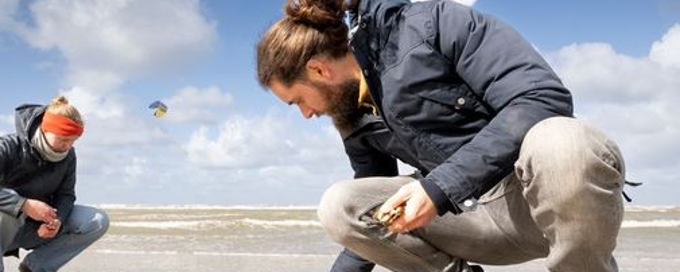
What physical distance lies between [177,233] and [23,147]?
29.6 ft

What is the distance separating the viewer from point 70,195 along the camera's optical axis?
5.17 metres

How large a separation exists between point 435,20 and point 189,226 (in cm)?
1471

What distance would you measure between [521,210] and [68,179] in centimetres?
380

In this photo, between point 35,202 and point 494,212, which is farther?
point 35,202

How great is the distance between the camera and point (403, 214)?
200 centimetres

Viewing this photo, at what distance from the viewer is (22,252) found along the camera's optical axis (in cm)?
981

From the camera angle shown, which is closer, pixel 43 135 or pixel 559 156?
pixel 559 156

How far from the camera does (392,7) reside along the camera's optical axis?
2349mm

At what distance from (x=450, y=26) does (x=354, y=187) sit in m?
0.92

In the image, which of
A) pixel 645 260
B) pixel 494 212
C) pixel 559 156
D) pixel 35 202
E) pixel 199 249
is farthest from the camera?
pixel 199 249

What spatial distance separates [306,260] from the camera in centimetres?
736

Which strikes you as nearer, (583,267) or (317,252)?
(583,267)

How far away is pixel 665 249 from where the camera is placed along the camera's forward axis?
9.45 m

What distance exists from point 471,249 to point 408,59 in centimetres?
107

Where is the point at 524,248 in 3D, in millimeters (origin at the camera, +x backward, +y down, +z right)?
(-2902, 484, 782)

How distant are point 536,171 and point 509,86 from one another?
278 mm

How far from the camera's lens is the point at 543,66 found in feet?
7.10

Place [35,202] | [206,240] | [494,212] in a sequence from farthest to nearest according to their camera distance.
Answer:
[206,240] > [35,202] > [494,212]

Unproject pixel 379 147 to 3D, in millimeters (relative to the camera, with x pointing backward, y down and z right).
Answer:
(-2989, 52, 171)

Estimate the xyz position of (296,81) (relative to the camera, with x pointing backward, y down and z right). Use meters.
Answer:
(-2.48, -0.21, -0.17)

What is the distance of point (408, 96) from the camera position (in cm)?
227

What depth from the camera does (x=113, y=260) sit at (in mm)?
7378
